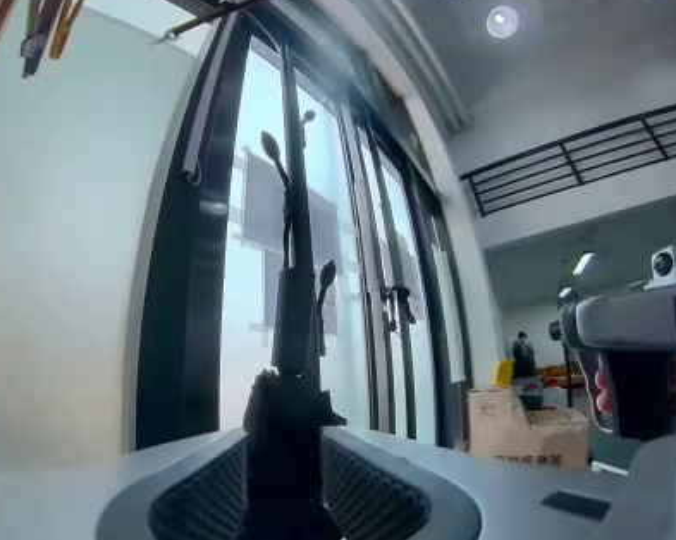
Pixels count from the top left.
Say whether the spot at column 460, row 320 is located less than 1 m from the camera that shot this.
no

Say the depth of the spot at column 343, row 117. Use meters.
1.299 m

